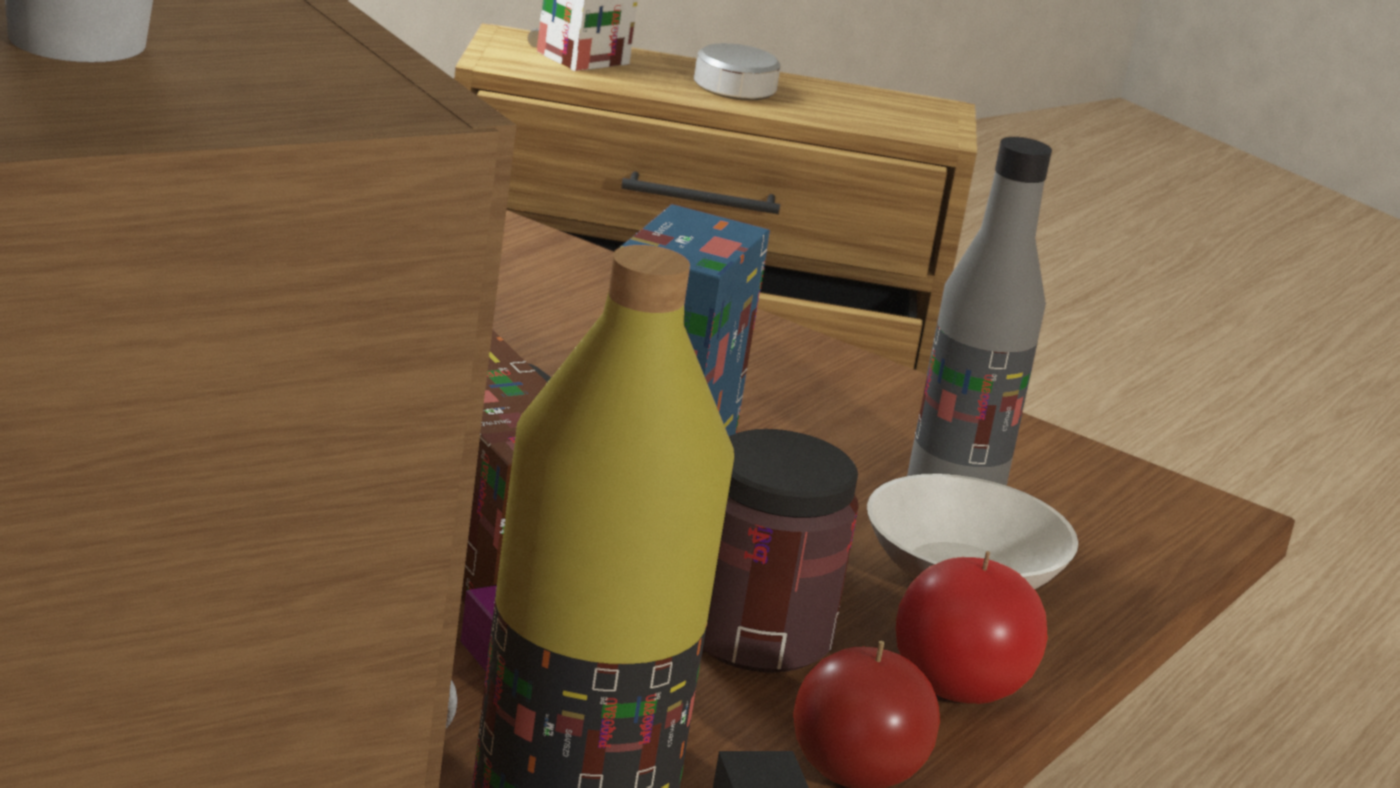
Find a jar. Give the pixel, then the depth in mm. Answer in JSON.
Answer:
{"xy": [781, 551], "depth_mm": 1273}

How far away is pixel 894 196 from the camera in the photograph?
2498 millimetres

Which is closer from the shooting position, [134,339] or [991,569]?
[134,339]

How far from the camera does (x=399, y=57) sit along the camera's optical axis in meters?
0.883

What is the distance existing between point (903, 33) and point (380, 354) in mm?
3919

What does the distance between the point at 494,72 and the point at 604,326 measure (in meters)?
1.562

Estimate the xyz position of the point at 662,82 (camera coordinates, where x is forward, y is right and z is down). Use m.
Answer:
(2.547, -0.038, -0.317)

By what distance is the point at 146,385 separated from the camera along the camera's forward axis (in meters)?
0.800

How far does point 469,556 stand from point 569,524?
1.155 ft

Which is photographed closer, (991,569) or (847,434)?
(991,569)

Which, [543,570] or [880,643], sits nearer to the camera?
[543,570]

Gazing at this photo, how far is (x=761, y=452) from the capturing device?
130.0 cm

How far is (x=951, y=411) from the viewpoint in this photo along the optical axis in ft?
4.822

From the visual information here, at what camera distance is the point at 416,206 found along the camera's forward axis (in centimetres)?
82.5

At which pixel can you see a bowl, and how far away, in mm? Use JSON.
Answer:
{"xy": [969, 525], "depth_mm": 1473}

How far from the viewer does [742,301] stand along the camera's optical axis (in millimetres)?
1443

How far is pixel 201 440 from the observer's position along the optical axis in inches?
32.27

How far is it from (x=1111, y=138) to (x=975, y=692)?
3.758 metres

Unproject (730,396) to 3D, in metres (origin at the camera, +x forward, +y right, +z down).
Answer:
(1.476, 0.018, 0.001)
